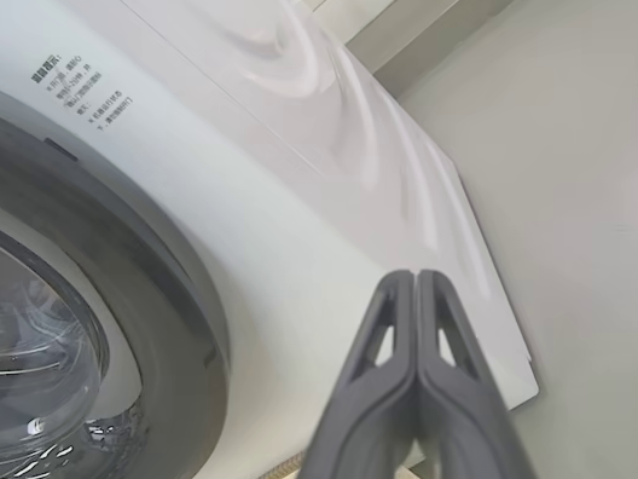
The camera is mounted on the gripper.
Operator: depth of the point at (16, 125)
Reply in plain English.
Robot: From the viewpoint of this photo, the point at (16, 125) is 35.0 cm away.
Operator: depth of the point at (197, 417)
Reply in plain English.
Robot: From the viewpoint of this photo, the point at (197, 417) is 47.0 cm away.
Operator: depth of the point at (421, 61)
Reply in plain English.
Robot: From the viewpoint of this photo, the point at (421, 61) is 119.2 cm away.
